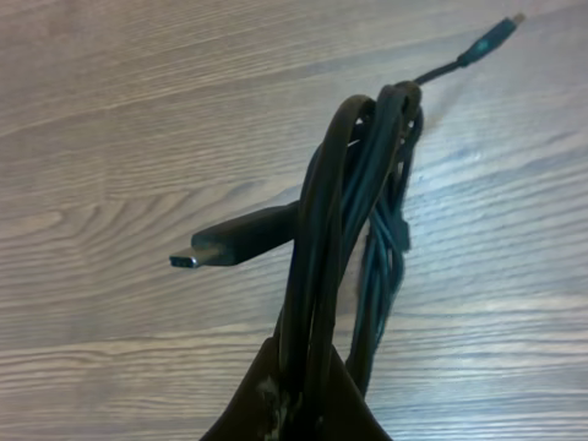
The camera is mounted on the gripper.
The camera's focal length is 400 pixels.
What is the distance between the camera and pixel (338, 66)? 33.5 cm.
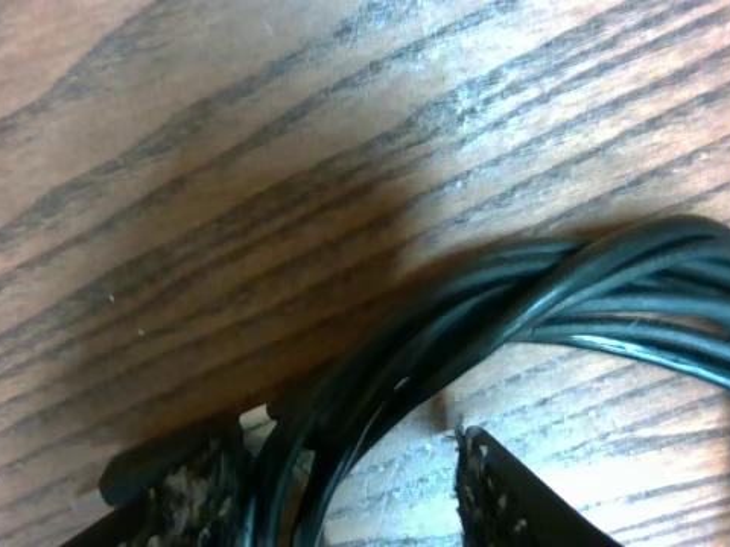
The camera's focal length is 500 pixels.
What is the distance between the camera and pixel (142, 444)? 10.4 cm.
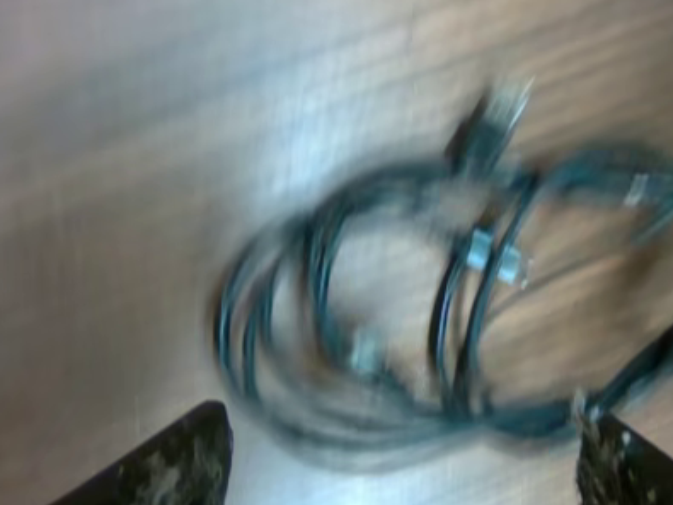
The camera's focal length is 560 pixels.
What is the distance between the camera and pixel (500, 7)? 20.6 cm.
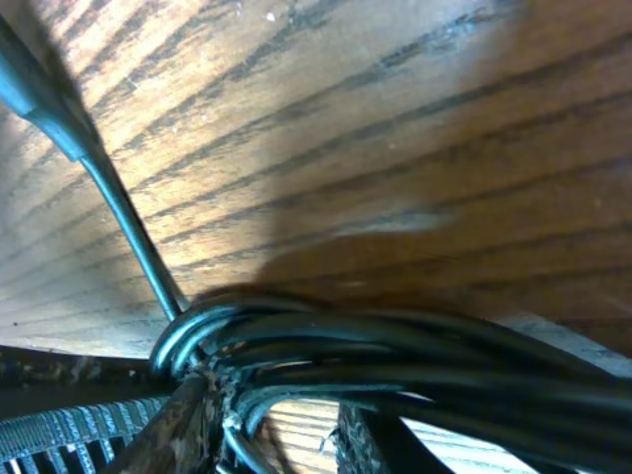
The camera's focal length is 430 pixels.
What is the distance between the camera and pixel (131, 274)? 11.2 cm.
